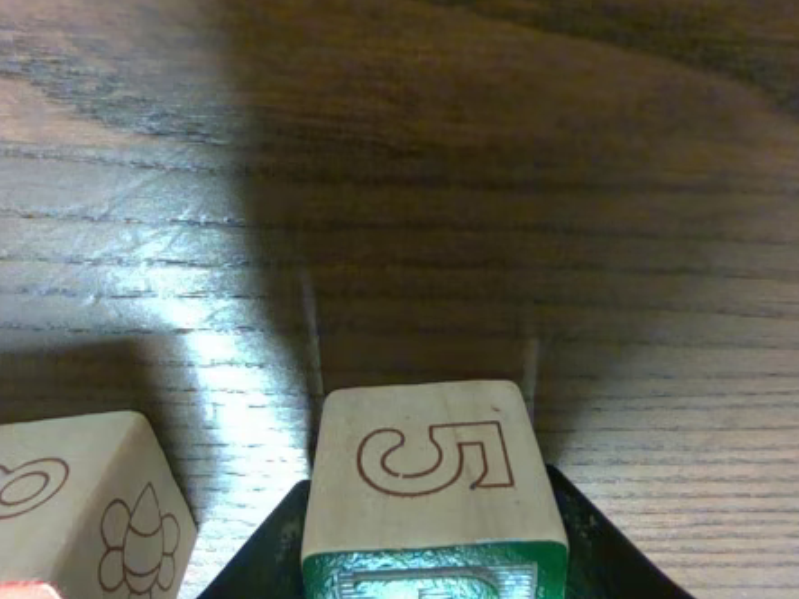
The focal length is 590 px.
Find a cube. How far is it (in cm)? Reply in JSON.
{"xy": [431, 536], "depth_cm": 7.2}
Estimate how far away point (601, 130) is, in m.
0.073
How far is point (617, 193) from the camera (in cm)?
7.7
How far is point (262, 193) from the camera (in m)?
0.075
